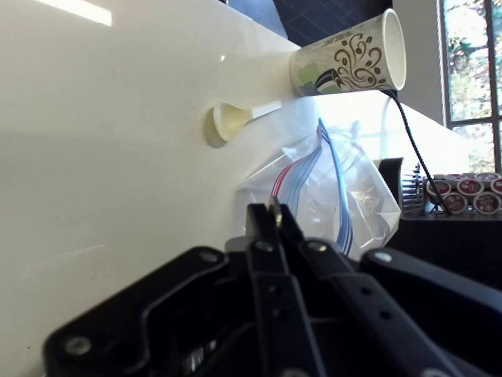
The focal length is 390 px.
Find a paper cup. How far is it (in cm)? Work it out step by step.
Pixel: (351, 63)
Endpoints: (292, 55), (404, 49)
Size in the image = √((404 - 292)² + (55 - 49)²) = 112 px
Physical size ≈ 12.5 cm
Depth = focal length × physical size / size in the image = 390 × 12.5 / 112 = 43.5 cm
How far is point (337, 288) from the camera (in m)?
0.099
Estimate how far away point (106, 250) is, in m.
0.267
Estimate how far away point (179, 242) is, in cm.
32.1
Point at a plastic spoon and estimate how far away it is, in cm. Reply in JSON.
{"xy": [231, 121], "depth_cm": 37.1}
